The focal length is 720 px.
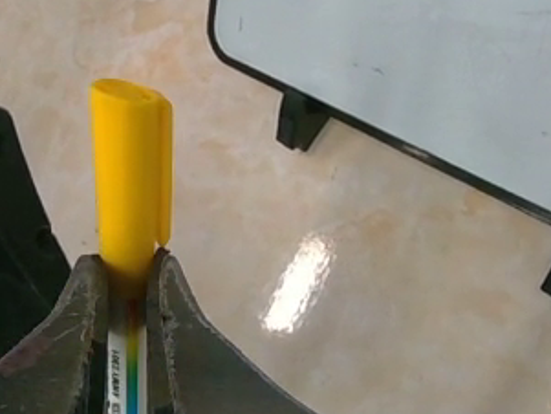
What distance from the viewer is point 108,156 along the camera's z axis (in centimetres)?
12.8

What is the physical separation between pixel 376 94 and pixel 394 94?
0.010m

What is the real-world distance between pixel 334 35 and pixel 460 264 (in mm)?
123

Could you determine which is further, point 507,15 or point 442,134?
point 442,134

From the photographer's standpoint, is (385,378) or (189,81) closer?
(385,378)

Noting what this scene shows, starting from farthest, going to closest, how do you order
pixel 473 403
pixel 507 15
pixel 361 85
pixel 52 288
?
pixel 361 85 > pixel 473 403 > pixel 507 15 > pixel 52 288

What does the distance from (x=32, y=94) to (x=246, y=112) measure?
197mm

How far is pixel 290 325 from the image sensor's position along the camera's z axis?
377 mm

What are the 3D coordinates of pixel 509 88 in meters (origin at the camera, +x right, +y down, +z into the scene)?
(0.093, -0.048, 0.306)

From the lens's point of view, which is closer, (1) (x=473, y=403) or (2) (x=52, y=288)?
(2) (x=52, y=288)

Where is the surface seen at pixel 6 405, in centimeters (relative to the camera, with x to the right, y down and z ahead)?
(-3.0, 2.3, 7.9)

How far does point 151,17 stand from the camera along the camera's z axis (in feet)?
1.601

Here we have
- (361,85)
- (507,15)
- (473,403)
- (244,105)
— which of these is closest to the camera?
(507,15)

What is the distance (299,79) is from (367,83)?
0.043m

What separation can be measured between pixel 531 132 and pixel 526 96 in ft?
0.049

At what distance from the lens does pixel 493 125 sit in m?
0.315

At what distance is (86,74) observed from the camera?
1.647 ft

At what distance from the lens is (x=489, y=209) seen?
34.8 centimetres

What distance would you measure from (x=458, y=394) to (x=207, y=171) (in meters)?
0.184

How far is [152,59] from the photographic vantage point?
18.71 inches

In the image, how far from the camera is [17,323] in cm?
20.5

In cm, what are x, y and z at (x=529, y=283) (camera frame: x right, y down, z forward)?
(10.7, 3.2, 33.2)

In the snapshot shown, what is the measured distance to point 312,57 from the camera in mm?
371
